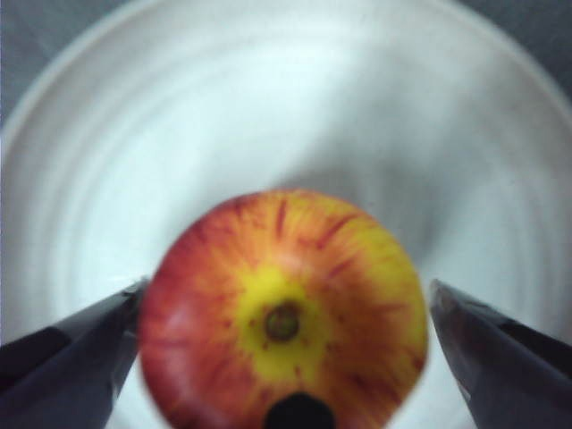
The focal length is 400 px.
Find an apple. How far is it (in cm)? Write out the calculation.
Position in the image: (287, 295)
Edges: (141, 310), (424, 308)
Size in pixels = √((424 − 141)² + (310 − 308)²) = 283 px
Actual size ≈ 6.2 cm
Distance from the camera = focal length × actual size / size in pixels = 400 × 6.2 / 283 = 8.8 cm
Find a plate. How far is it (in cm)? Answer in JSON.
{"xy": [402, 109], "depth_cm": 13.9}
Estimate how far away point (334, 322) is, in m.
0.084
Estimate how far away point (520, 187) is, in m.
0.140
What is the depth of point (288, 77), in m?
0.138
